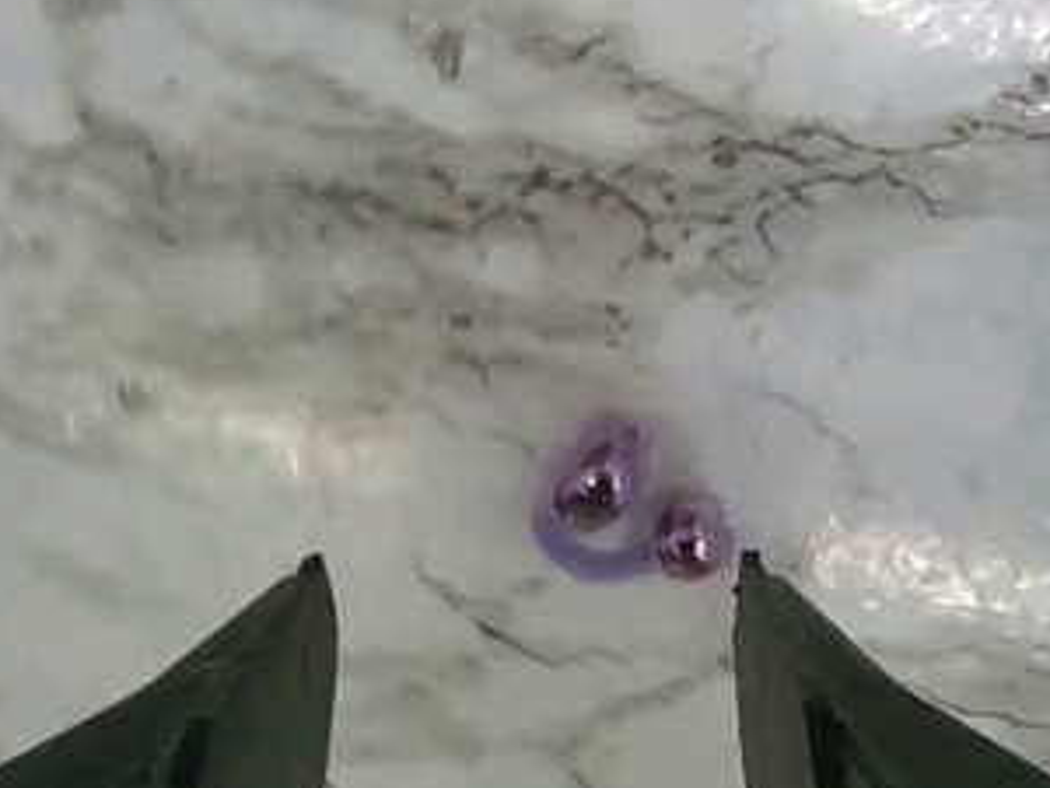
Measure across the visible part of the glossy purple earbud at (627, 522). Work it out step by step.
Actual span ~ 2.7 cm
Opposite edges: (557, 455), (686, 579)
Span in pixels = sqrt((686 - 557)**2 + (579 - 455)**2) = 179 px
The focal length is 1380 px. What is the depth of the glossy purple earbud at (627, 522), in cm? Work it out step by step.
Distance from the camera = focal length * actual span / span in pixels = 1380 * 2.7 / 179 = 20.8 cm
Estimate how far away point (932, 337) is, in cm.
20.1
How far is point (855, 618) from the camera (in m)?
0.213
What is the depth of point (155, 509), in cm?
21.3
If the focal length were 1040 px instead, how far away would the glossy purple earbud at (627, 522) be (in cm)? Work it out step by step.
Distance from the camera = focal length * actual span / span in pixels = 1040 * 2.7 / 179 = 15.7 cm
